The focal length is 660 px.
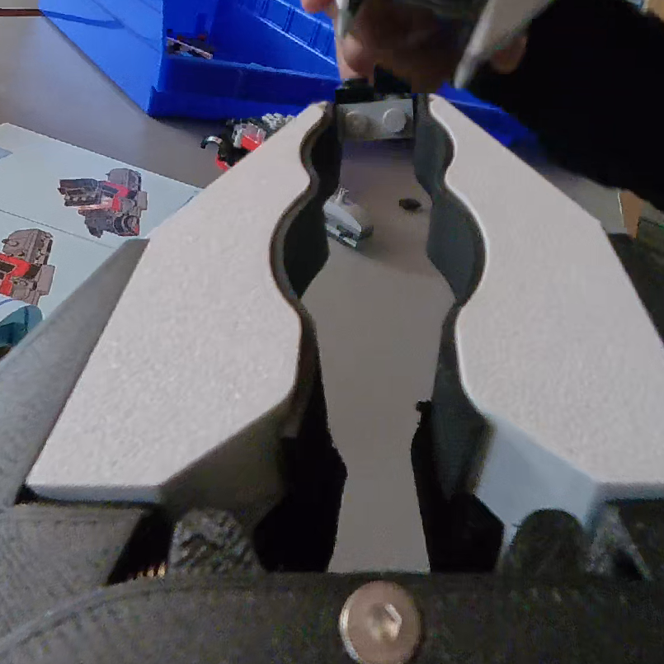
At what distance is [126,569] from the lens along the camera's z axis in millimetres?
67

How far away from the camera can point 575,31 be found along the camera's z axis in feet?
1.049

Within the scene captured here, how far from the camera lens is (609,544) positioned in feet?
0.218

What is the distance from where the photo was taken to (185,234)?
0.316 feet

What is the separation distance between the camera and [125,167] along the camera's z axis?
0.386 metres
